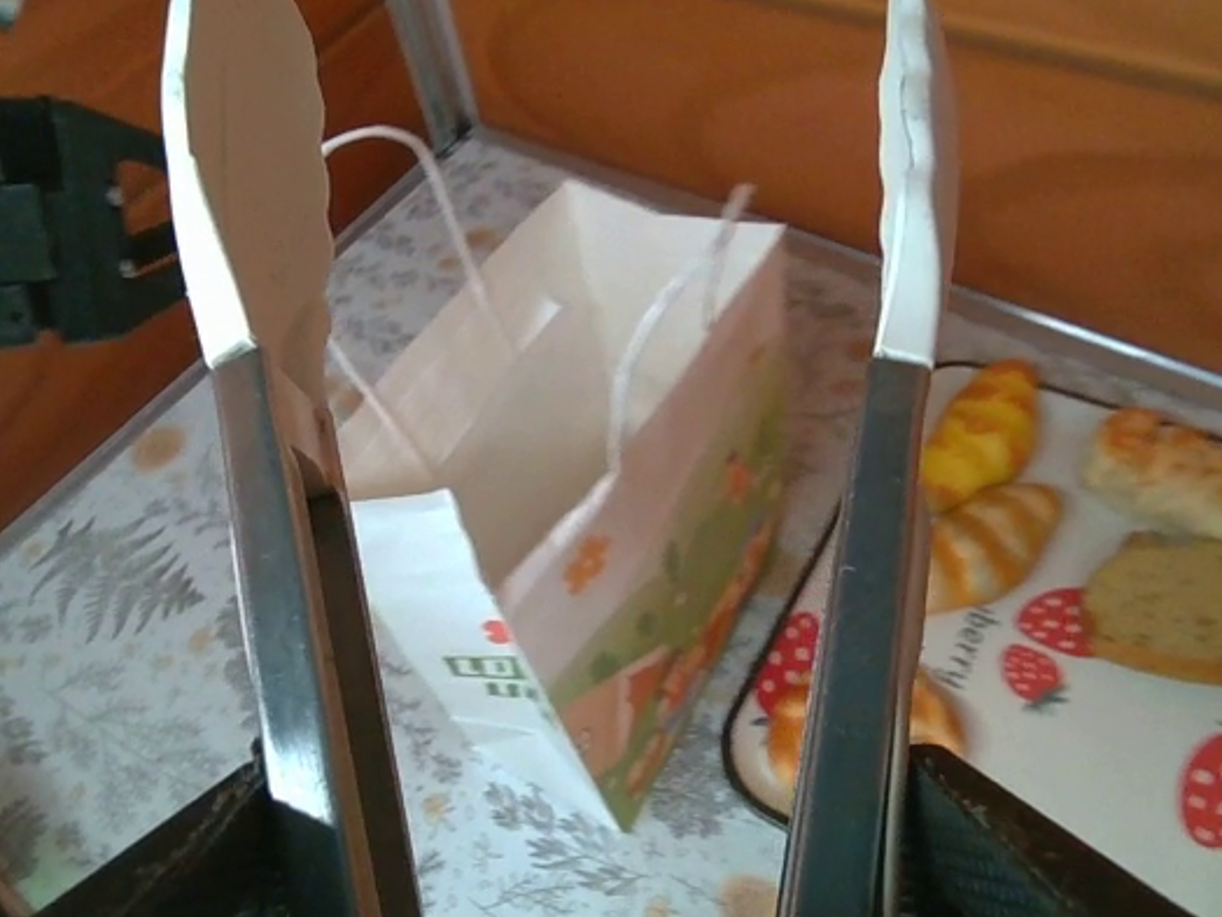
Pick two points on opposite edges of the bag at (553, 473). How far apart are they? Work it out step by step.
Physical size ~ 33.0 cm
Edges: (553, 194), (553, 794)
Size in pixels = 794 - 194 = 600 px
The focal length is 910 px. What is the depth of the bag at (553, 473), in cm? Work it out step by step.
Distance = focal length * physical size / size in pixels = 910 * 33.0 / 600 = 50.0 cm
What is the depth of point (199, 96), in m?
0.11
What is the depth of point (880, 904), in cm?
7.8
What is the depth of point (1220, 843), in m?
0.46
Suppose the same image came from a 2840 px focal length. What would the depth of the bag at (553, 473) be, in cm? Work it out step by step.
Distance = focal length * physical size / size in pixels = 2840 * 33.0 / 600 = 156.2 cm
